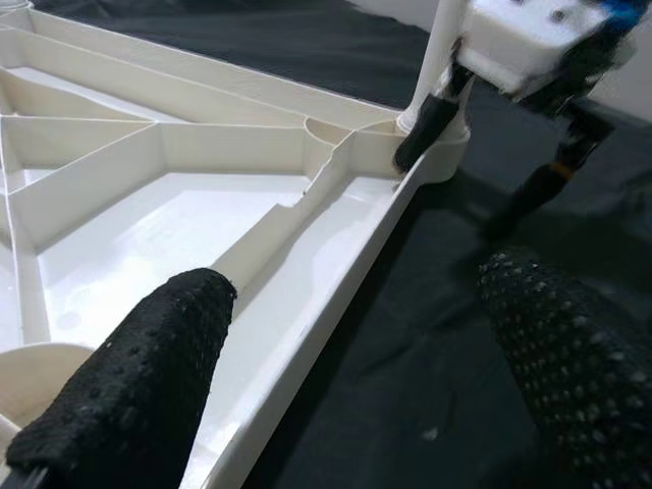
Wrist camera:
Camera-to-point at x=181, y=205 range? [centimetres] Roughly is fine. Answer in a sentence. The point at x=181, y=205 lies at roughly 26 cm from the camera.
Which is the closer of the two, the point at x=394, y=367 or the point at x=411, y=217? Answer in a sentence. Looking at the point at x=394, y=367 and the point at x=411, y=217, the camera sits closer to the point at x=394, y=367.
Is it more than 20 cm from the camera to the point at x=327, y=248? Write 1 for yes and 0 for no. 1
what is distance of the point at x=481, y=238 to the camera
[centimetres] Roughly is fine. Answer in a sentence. From the look of it, the point at x=481, y=238 is 27 cm from the camera.
